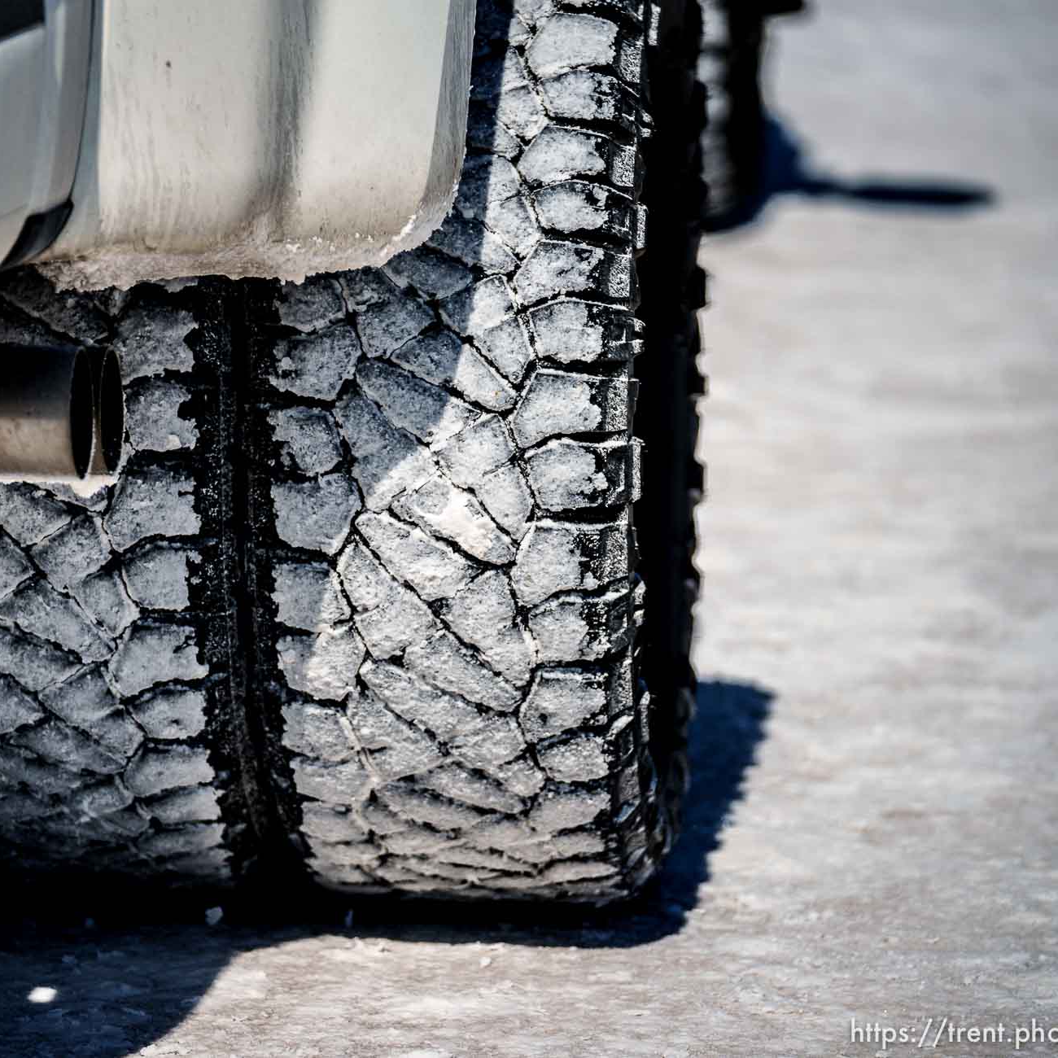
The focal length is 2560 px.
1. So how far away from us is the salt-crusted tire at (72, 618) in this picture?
167 centimeters from the camera.
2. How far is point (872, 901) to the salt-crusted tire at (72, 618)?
The distance is about 67 centimeters.
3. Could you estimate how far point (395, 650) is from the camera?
166 centimeters.
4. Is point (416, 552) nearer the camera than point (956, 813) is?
yep
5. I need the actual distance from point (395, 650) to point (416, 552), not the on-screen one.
approx 7 centimeters
